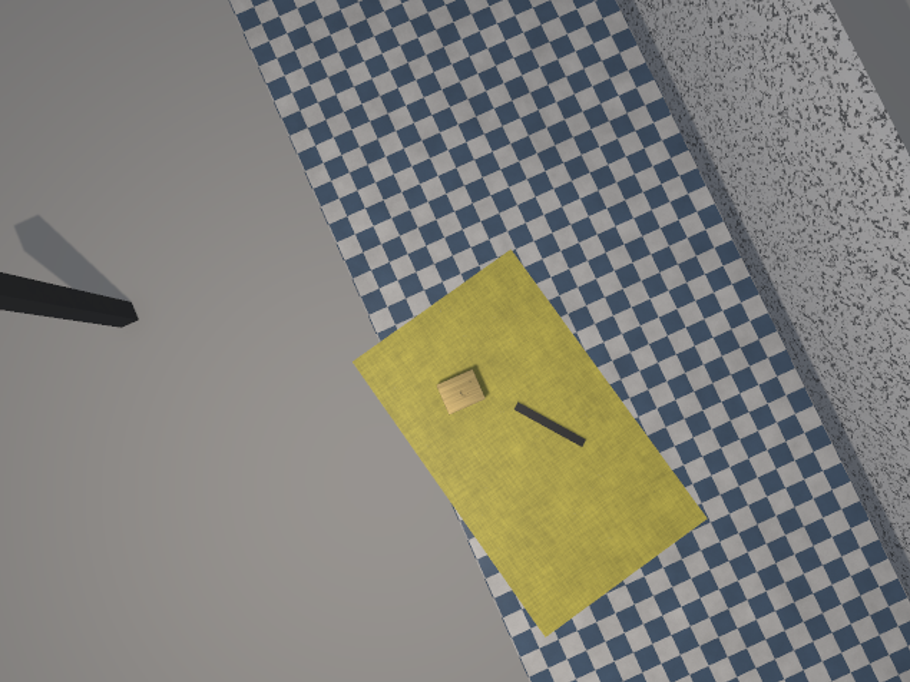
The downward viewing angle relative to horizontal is 86 deg.
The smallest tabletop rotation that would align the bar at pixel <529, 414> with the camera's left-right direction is 29 deg.
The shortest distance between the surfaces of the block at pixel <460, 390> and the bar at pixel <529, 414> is 5.1 centimetres.
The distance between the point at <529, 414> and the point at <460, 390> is 12.2 centimetres.
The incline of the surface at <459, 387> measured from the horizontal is 5 deg.
